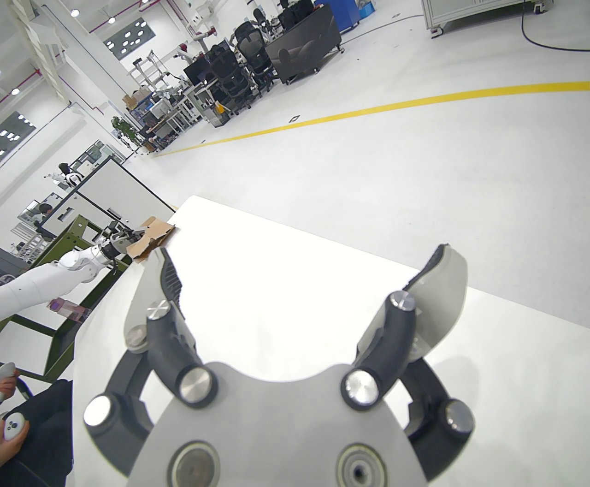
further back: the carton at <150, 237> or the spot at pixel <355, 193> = The spot at pixel <355, 193>
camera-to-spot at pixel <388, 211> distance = 1069 millimetres
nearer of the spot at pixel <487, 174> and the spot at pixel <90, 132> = The spot at pixel <487, 174>
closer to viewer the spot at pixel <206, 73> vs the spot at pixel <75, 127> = The spot at pixel <206, 73>
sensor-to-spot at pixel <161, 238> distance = 663 millimetres
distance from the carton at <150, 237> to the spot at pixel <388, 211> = 1011 millimetres
